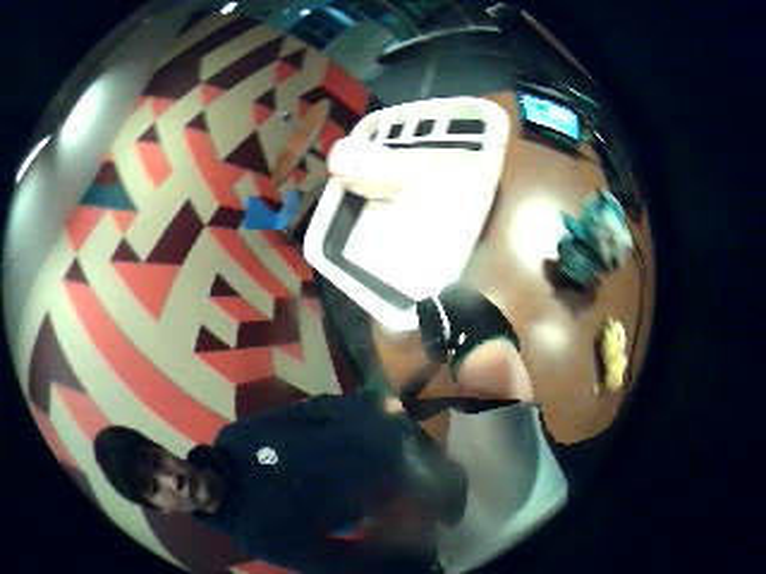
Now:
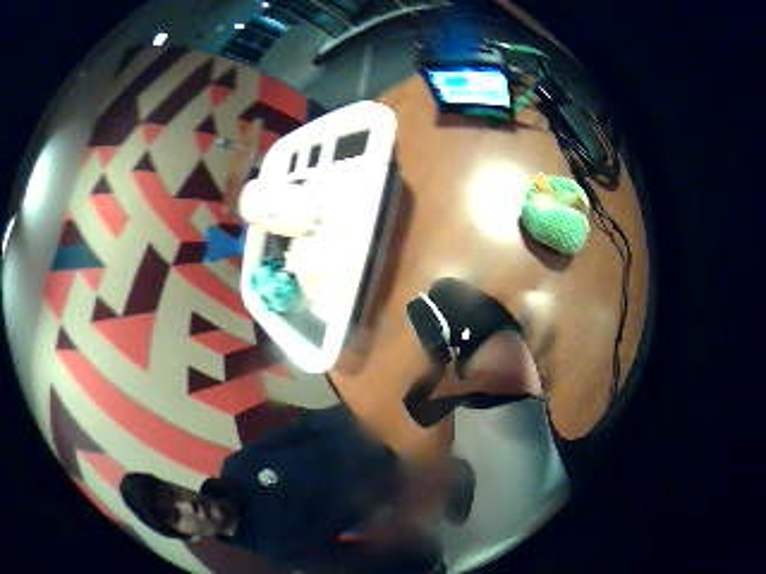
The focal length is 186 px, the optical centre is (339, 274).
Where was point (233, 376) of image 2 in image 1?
[244, 345]
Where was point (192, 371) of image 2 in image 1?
[204, 332]
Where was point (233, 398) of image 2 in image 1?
[239, 367]
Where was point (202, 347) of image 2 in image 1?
[219, 310]
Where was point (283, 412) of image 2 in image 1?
[285, 392]
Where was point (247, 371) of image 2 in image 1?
[259, 344]
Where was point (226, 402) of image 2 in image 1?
[230, 370]
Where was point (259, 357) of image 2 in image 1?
[275, 332]
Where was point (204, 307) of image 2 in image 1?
[230, 272]
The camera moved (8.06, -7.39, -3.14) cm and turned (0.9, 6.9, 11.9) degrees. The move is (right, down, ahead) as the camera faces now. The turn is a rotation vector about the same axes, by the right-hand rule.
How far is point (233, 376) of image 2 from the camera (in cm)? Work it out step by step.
Match in image 1: (244, 345)
Lens distortion: too large to triangulate
Estimated depth ≈ 116.5 cm
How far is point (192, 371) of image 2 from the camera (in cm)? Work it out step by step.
Match in image 1: (204, 332)
Lens distortion: too large to triangulate
Estimated depth ≈ 99.4 cm
